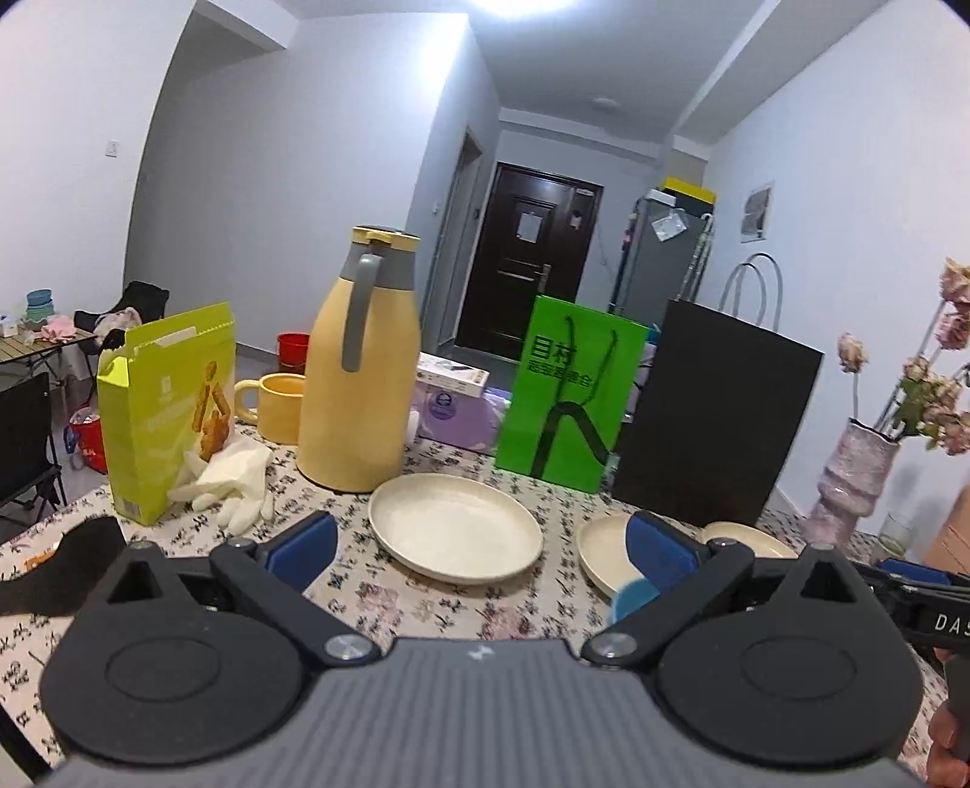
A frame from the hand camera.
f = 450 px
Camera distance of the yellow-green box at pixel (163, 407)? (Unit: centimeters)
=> 38.5 cm, roughly.
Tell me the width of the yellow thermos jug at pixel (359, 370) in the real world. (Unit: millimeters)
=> 137 mm or so.
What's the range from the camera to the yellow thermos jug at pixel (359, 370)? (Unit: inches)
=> 20.0 in or so.
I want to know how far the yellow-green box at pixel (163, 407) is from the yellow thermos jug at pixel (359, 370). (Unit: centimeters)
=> They're about 22.9 cm apart.
